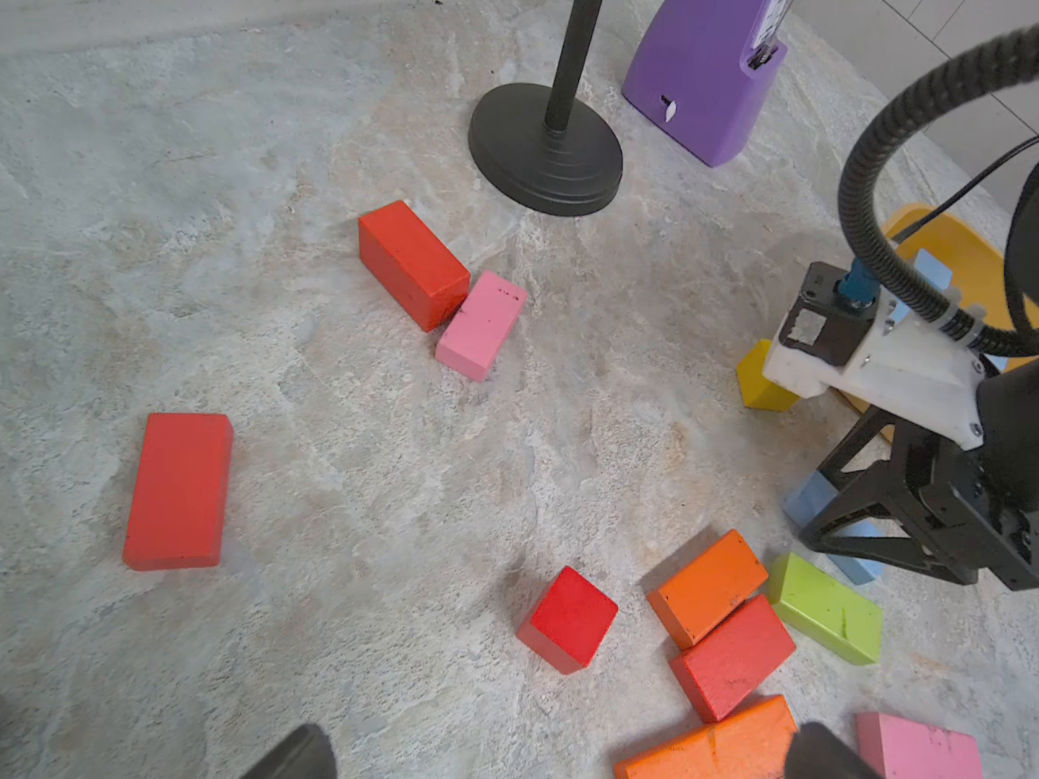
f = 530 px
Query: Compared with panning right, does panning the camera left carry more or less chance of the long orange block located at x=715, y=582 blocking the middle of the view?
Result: Less
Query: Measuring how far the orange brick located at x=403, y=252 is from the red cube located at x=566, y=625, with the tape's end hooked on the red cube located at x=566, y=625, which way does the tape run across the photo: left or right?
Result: Left
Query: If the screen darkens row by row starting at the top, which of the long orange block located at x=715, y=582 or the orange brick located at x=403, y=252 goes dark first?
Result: The orange brick
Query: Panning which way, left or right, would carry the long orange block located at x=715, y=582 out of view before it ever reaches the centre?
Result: Left
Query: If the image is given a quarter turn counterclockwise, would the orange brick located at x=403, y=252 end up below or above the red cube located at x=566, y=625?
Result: Below
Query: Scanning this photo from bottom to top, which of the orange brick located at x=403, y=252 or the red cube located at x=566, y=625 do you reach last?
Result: The orange brick
